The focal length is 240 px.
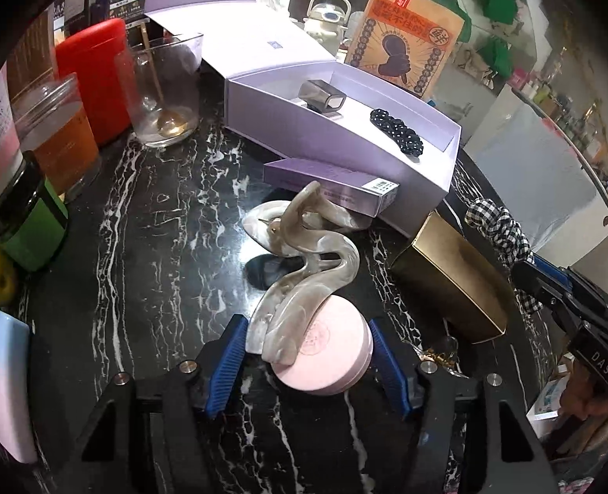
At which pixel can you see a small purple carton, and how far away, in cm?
[334, 184], 14.0 cm

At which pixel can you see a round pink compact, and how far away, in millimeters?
(330, 356), 94 millimeters

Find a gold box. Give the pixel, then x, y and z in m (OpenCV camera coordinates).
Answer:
[451, 281], at (0.095, 0.022, 0.133)

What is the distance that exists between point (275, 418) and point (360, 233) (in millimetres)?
144

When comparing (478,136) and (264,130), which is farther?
(478,136)

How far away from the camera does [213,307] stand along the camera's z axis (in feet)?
0.44

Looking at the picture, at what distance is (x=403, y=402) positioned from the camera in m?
0.06

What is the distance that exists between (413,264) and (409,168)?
68mm

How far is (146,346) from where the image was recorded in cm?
11.1

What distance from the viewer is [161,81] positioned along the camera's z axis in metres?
0.14

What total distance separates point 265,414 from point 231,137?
0.791 feet

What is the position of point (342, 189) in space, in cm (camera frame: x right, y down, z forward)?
(2.3, -3.4, 13.9)

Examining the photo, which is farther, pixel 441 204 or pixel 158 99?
pixel 441 204

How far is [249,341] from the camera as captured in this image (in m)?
0.10

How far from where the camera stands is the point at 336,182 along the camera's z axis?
0.458ft

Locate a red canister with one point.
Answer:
(96, 74)

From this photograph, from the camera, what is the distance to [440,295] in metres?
0.15

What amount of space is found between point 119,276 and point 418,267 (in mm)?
204

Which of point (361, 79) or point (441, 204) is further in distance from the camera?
point (361, 79)

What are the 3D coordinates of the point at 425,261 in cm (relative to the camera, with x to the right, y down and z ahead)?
(7.8, 0.9, 13.9)

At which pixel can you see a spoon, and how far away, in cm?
(171, 125), 18.4 cm

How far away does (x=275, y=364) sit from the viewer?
3.75 inches
